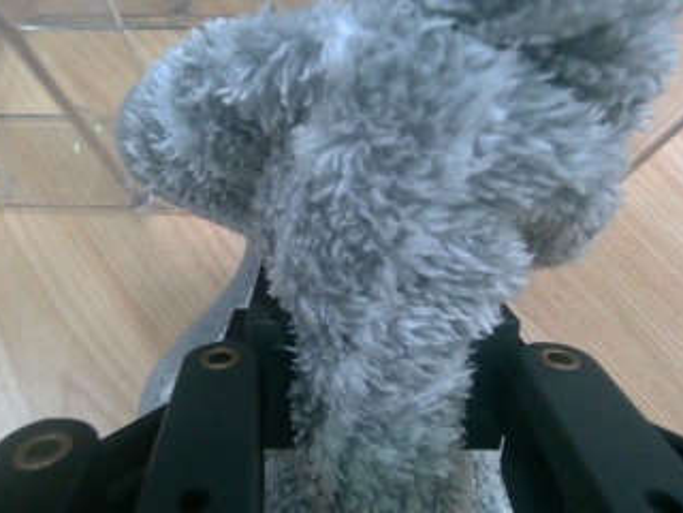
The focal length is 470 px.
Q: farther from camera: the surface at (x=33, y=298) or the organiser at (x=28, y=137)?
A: organiser at (x=28, y=137)
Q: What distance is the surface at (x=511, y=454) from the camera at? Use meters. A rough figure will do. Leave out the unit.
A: 0.07
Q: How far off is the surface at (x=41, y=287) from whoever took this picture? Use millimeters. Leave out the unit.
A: 156
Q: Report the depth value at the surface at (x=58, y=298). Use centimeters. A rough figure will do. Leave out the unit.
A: 15
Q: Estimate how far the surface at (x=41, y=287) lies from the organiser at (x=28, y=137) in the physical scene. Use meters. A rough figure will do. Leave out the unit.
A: 0.07
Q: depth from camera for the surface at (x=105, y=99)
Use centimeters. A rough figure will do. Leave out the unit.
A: 19
